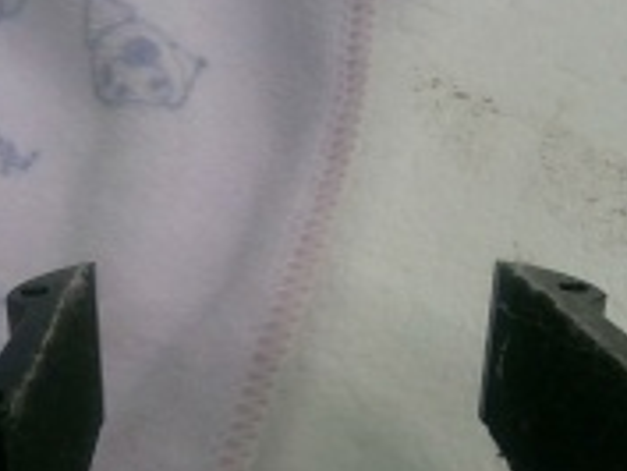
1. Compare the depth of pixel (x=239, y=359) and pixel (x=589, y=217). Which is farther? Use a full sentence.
Of pixel (x=239, y=359) and pixel (x=589, y=217), the one sitting further away is pixel (x=589, y=217).
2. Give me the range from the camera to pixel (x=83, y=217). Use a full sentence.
Looking through the camera, pixel (x=83, y=217) is about 4.6 inches away.
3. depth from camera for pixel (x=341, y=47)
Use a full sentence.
The distance from the camera to pixel (x=341, y=47) is 6.1 inches.
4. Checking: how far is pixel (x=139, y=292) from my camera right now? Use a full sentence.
From where the picture was taken, pixel (x=139, y=292) is about 4.8 inches away.
